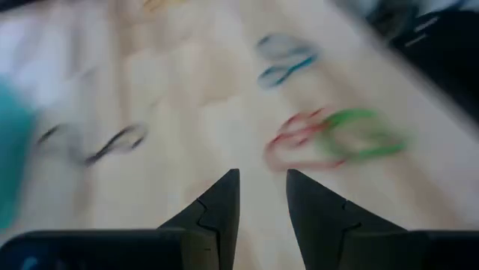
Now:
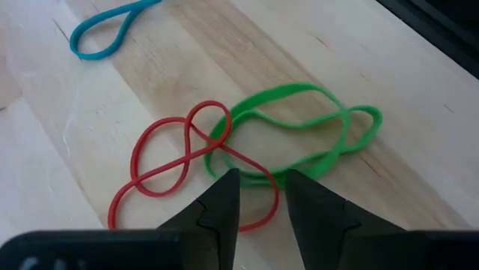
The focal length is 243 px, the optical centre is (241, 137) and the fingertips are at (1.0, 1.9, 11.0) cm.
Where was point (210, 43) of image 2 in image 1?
[326, 85]
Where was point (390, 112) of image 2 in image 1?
[415, 138]
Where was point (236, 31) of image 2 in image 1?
[339, 82]
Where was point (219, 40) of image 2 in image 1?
[330, 85]
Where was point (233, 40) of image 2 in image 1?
[337, 86]
